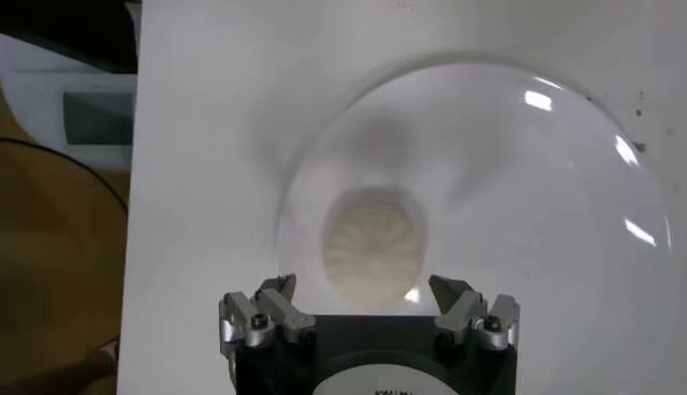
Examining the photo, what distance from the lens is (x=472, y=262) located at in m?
0.304

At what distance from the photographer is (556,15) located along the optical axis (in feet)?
1.019

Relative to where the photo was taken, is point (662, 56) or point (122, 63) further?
point (122, 63)

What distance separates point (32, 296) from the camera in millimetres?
1035

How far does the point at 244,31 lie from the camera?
31.2 centimetres

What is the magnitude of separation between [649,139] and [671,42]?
0.088m

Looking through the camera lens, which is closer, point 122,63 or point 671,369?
point 671,369

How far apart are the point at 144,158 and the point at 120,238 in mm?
888

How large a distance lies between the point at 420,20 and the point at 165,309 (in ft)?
1.109

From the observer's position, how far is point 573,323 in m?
0.301

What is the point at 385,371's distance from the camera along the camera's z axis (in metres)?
0.126

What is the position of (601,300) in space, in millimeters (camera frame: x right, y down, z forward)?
(219, 87, 300)

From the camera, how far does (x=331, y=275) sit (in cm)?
29.6

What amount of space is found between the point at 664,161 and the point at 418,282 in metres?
0.243

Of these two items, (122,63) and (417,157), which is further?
(122,63)

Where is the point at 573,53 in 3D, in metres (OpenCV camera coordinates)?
(0.201, -0.130, 0.309)

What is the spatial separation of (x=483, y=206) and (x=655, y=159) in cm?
15.9

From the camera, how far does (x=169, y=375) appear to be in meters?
0.302

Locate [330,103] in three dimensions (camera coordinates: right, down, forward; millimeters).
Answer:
(-15, -84, 309)

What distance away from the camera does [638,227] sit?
0.293 m

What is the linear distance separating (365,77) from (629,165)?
23.4 centimetres
